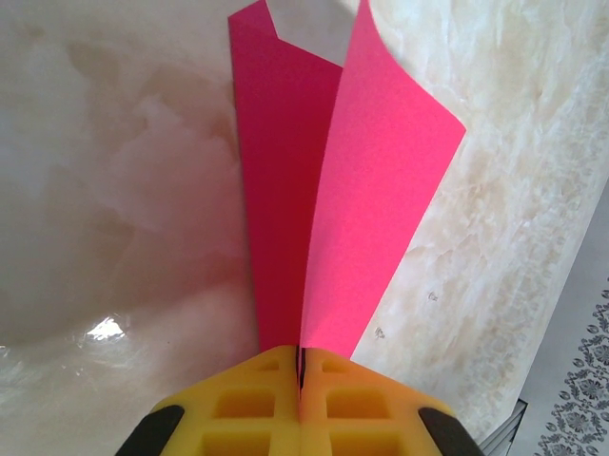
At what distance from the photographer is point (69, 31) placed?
0.07 metres

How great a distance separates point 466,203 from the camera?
8.74 inches

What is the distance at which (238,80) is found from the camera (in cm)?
9.9

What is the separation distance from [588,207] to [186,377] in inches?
22.28

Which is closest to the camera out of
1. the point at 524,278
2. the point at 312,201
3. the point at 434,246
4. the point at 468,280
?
the point at 312,201

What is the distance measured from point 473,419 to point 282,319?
0.38 m

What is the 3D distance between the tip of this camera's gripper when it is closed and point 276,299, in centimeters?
3.5

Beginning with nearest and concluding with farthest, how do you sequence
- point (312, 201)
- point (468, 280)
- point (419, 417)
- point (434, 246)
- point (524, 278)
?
point (419, 417)
point (312, 201)
point (434, 246)
point (468, 280)
point (524, 278)

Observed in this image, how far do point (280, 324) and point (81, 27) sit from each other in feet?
0.32

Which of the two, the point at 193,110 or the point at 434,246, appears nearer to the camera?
the point at 193,110

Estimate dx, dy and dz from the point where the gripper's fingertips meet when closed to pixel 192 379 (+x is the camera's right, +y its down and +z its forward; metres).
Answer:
(-0.035, 0.014, 0.027)

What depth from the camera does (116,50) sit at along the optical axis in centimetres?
7.9

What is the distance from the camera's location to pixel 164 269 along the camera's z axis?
102 mm

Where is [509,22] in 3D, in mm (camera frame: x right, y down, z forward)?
(109, -108, 191)

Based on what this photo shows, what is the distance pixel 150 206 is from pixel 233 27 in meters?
0.05

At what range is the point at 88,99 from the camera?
78 millimetres

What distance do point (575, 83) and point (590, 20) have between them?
0.04 metres

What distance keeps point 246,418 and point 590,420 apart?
0.74 metres

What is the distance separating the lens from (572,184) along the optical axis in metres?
0.39

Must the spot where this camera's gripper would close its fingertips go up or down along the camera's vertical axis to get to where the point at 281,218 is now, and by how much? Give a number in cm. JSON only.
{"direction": "up", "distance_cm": 3.8}

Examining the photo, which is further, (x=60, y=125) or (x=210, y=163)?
(x=210, y=163)

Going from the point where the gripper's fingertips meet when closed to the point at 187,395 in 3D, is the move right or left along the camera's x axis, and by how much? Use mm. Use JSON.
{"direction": "left", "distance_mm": 21}

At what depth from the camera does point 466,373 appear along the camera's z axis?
334 mm

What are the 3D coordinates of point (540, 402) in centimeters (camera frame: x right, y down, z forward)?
(40.8, 28.8, 62.2)

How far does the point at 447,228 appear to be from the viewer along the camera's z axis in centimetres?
21.5

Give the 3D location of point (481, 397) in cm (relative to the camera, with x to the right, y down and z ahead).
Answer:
(19.8, 18.0, 40.1)

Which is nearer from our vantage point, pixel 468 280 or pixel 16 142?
pixel 16 142
